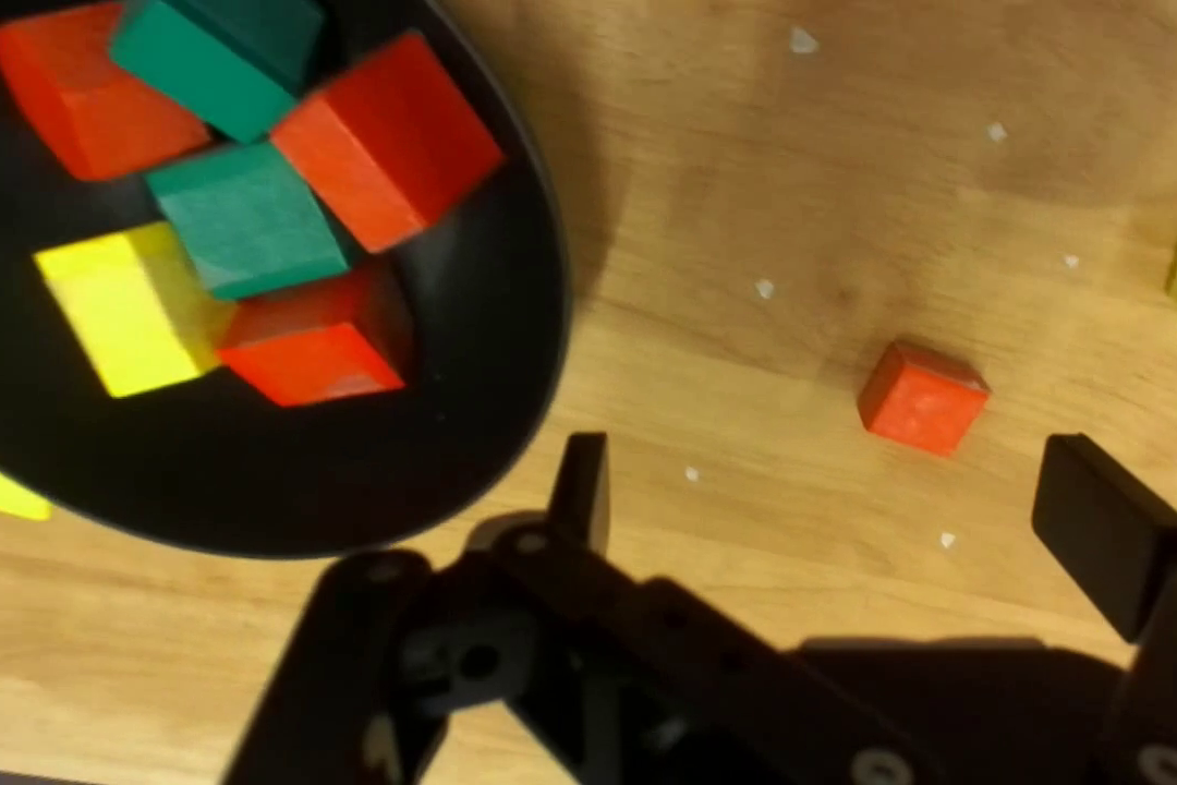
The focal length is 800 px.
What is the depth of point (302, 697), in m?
0.084
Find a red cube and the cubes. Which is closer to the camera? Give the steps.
Red cube: pixel (924, 399), depth: about 25.8 cm
Cubes: pixel (255, 225), depth: about 20.8 cm
Depths: 20.8 < 25.8
Closer to the camera: cubes
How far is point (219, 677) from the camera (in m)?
0.345
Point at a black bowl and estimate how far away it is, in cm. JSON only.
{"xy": [488, 326], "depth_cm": 23.6}
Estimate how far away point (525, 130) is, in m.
0.163
